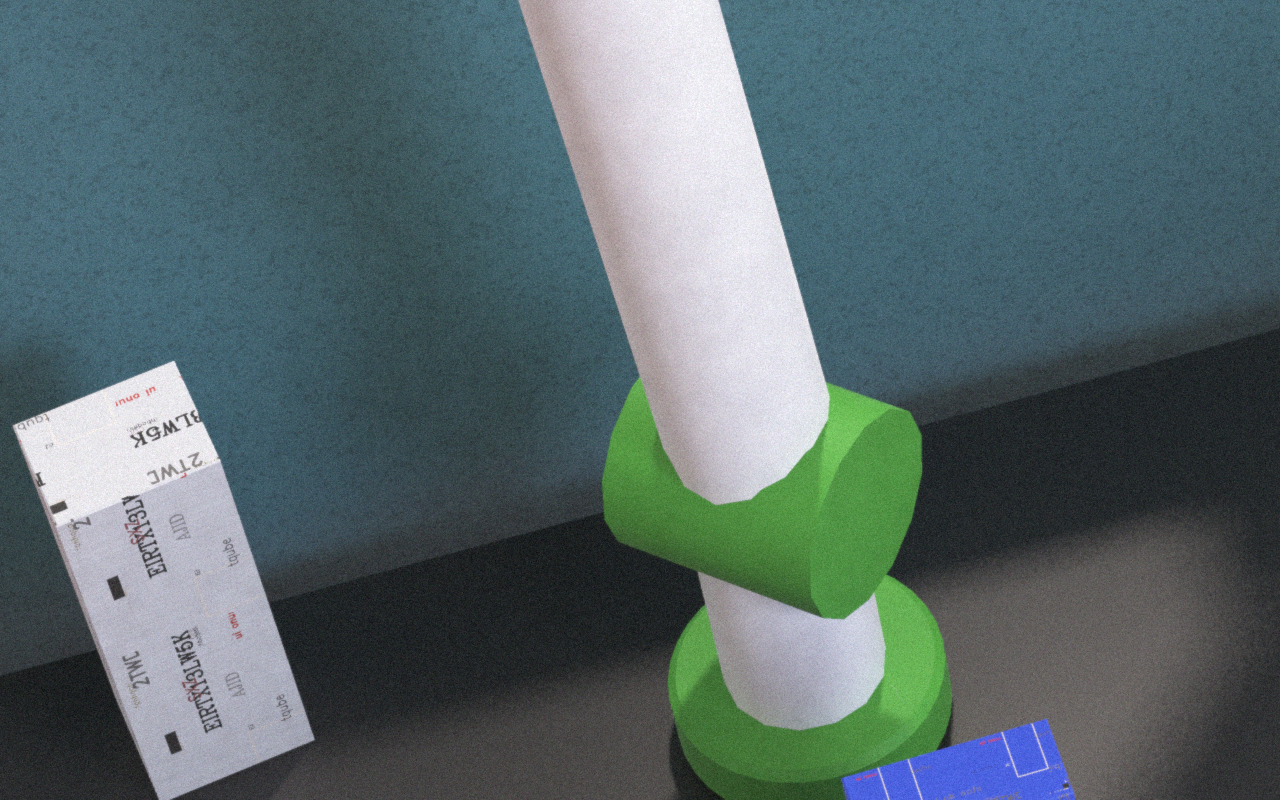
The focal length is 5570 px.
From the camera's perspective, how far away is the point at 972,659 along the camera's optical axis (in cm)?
248.7

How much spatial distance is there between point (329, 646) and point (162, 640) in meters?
0.137

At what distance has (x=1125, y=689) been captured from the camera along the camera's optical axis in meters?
2.462

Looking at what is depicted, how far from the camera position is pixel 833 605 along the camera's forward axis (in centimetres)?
233.5

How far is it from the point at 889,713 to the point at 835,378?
9.46 inches

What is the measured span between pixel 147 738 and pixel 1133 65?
535mm

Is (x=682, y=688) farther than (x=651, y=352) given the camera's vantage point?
Yes

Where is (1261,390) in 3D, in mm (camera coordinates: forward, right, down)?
(2561, 286, -4)

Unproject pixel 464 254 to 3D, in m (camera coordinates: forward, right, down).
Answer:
(2.505, -0.079, -0.065)

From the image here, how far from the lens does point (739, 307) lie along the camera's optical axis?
221.5 cm

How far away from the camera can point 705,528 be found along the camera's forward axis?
2.325 meters

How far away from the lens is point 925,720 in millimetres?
2431

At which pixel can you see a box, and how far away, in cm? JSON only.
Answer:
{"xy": [165, 580], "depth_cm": 240.6}

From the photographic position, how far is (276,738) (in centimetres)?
250.5

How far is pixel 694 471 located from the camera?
230.6 cm

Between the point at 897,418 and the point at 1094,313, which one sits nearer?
the point at 897,418

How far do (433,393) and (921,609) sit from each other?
10.27 inches

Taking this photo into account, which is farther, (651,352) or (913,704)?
(913,704)
